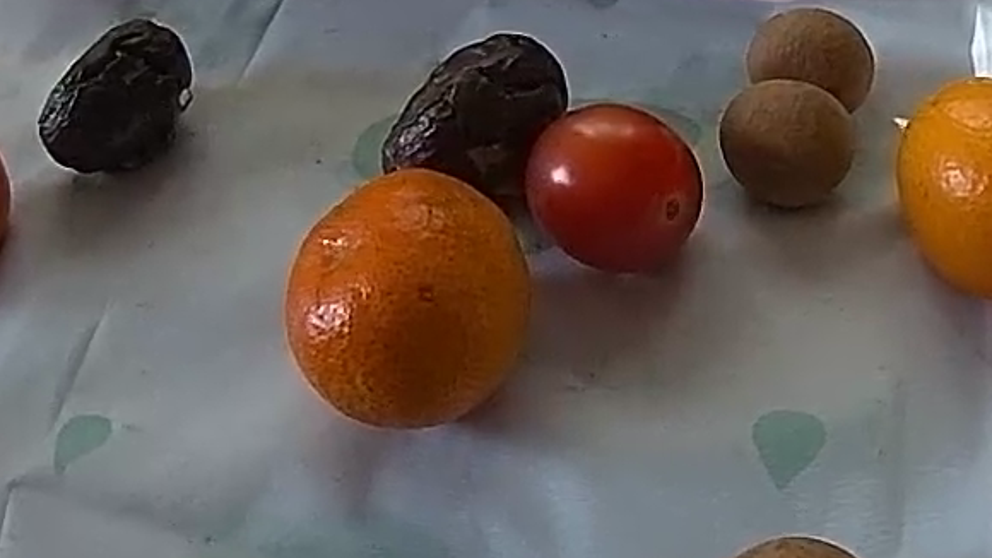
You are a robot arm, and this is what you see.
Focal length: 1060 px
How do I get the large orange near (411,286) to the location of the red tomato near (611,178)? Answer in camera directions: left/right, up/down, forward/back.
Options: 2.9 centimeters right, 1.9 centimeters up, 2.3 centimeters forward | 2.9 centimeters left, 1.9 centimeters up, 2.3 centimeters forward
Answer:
2.9 centimeters right, 1.9 centimeters up, 2.3 centimeters forward
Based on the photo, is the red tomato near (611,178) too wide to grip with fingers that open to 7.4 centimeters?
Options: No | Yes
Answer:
No
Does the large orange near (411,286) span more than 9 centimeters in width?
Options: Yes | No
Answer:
No
